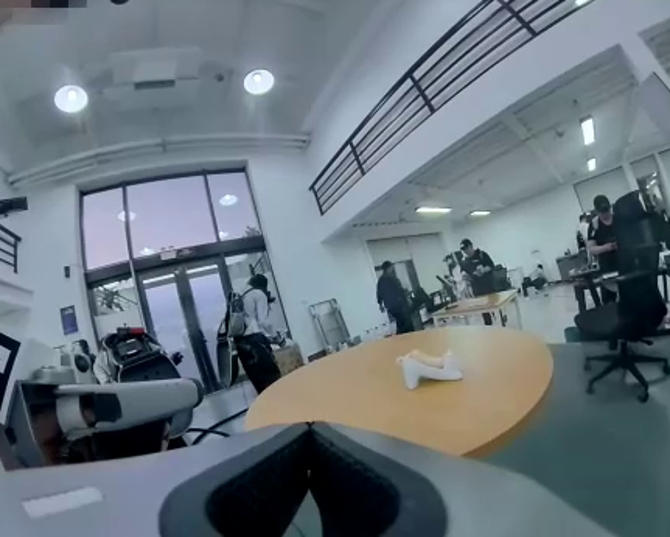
[request] depth of the surface at 366,294
[a] 62.6 feet
[b] 125.1 feet
[c] 15.7 feet
[d] 31.4 feet
[reply] c
[request] depth of the surface at 196,280
[a] 22.0 feet
[b] 11.6 feet
[c] 3.2 feet
[d] 6.1 feet
[reply] b
[request] depth of the surface at 339,128
[a] 13.1 feet
[b] 7.5 feet
[reply] a
[request] depth of the surface at 157,117
[a] 4.4 feet
[b] 9.6 feet
[c] 2.0 feet
[reply] b
[request] depth of the surface at 345,259
[a] 3.6 feet
[b] 5.9 feet
[c] 15.8 feet
[d] 9.7 feet
[reply] c
